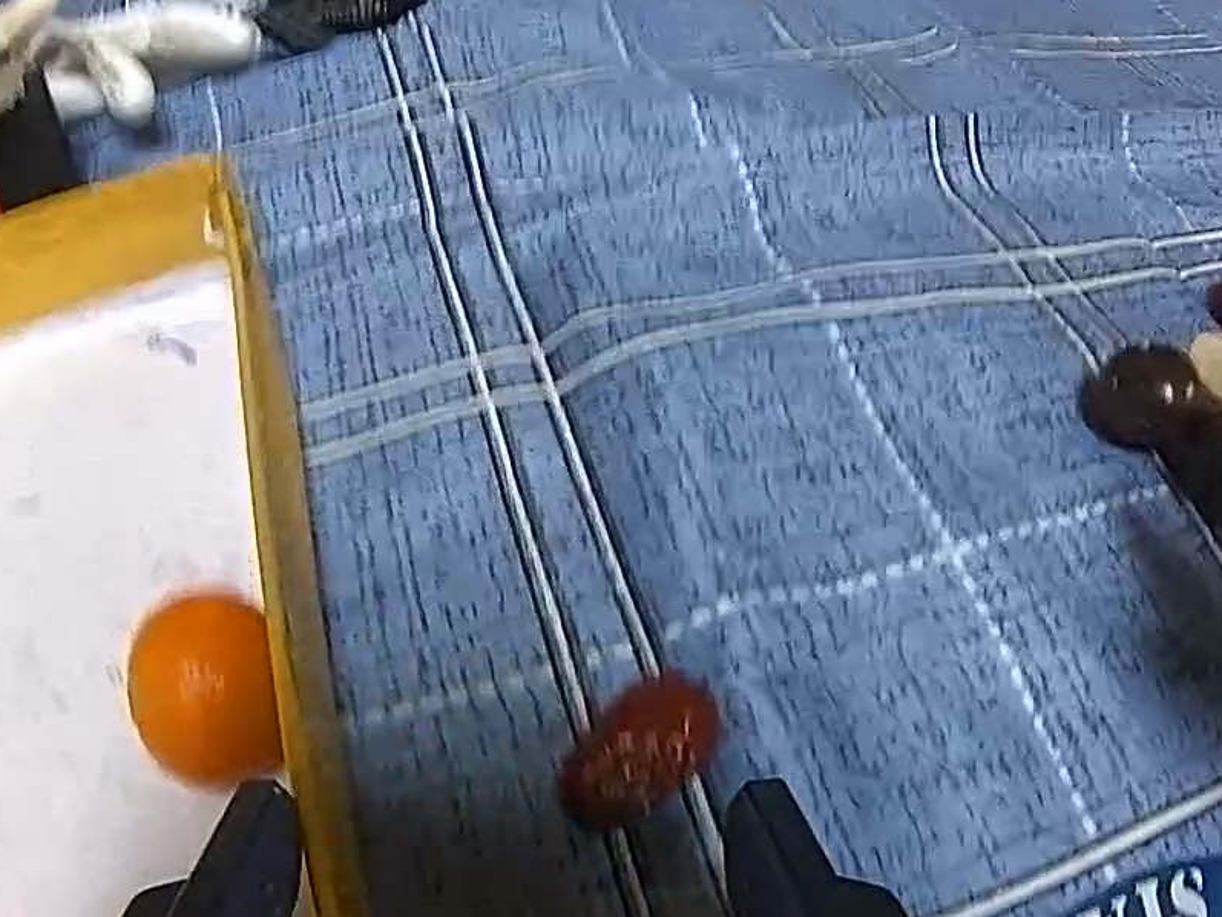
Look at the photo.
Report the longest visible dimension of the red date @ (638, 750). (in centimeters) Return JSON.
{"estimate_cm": 3.2}

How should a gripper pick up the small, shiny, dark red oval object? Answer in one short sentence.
Close the jaws gently around its sides so it isn't crushed and doesn't slip.

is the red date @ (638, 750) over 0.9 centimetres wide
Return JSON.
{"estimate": true}

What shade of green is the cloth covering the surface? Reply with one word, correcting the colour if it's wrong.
Blue

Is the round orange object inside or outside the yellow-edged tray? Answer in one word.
Inside

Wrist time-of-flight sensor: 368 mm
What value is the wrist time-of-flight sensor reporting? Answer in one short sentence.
The wrist time-of-flight sensor reports 368 mm.

